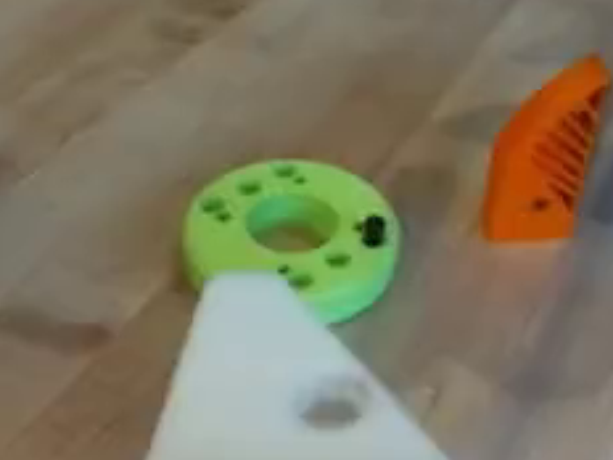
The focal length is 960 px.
Query: Which is closest to the camera between point (114, 207) and point (109, 371)?
Result: Of point (114, 207) and point (109, 371), the shallower in depth is point (109, 371).
Query: Distance, point (109, 371) to point (500, 25) (cm)?
Result: Taking depth into account, point (109, 371) and point (500, 25) are 33.5cm apart.
Query: how far away is point (120, 278) from point (154, 136)
I need it in cm.
Result: The distance separating point (154, 136) and point (120, 278) is roughly 9.9cm.
Query: Give the depth of point (120, 278) relative to the camera. I need it in cm.
Result: Point (120, 278) sits 40.5cm from the camera.
Query: Distance of point (500, 25) from the lens (cm)?
Result: The photo places point (500, 25) at a depth of 58.0cm.
Query: Given 80cm, is point (165, 202) nearer the camera than that?
Result: Yes
Query: Need the farther of point (154, 136) and point (101, 376) from the camera.
Result: Of point (154, 136) and point (101, 376), the one with the larger depth is point (154, 136).
